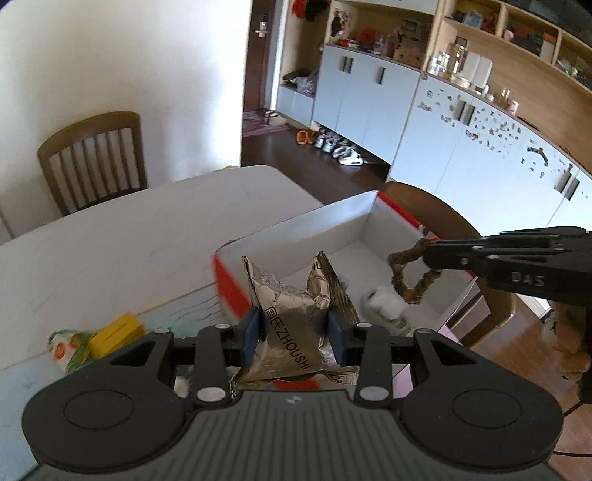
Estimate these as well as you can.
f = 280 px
What depth does the camera see the spot at pixel <291, 183> at?
Answer: Approx. 590 millimetres.
depth of the spot at pixel <202, 409>
Answer: Approx. 53 millimetres.
Does the spot at pixel <128, 374> appear closer to the camera than the spot at pixel <360, 167> in this picture? (Y/N)
Answer: Y.
